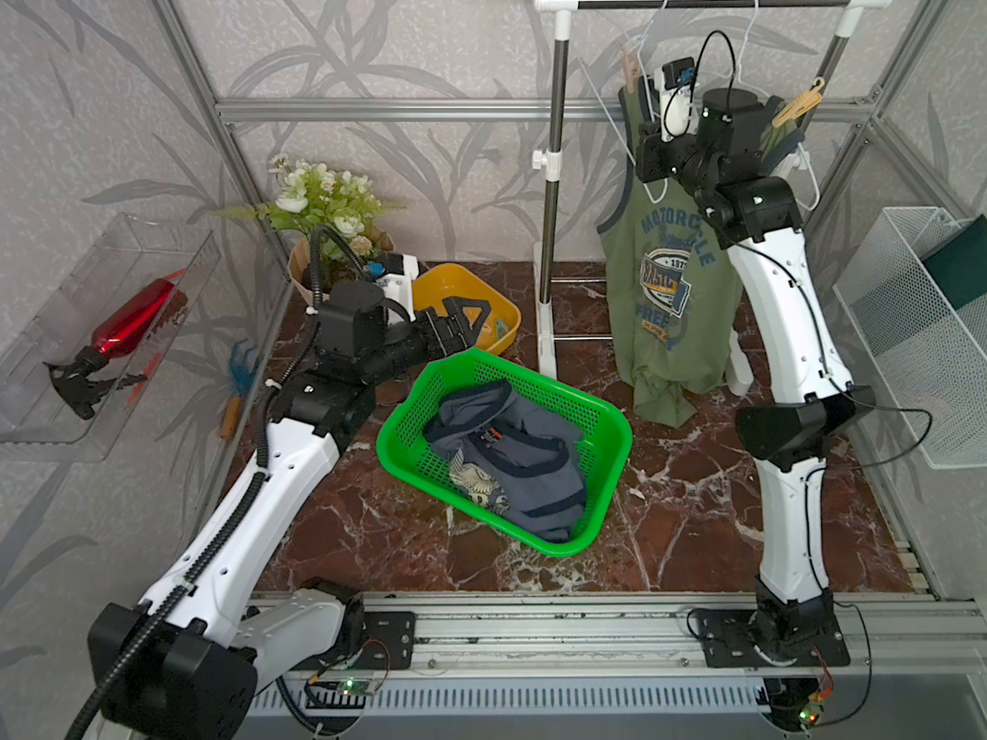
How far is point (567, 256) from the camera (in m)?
1.233
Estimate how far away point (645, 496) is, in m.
0.888
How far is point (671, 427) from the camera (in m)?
0.957
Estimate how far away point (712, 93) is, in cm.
58.3
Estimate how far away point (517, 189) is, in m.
1.123
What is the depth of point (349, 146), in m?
1.039
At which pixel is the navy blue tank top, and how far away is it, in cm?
(522, 460), 81.4 cm
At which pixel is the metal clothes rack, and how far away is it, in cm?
(850, 0), 64.4 cm
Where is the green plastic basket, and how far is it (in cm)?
(603, 430), 88.5 cm
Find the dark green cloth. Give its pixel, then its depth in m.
(965, 271), 0.709 m
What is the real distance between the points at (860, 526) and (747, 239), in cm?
61.1
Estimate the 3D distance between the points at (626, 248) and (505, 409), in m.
0.381
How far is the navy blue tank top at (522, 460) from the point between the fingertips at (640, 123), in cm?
53.3
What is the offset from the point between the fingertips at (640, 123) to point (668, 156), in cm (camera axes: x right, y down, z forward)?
1.3, 7.7, -9.7
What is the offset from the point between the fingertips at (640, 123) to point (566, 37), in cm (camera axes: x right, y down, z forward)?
-11.5, -8.0, -8.7
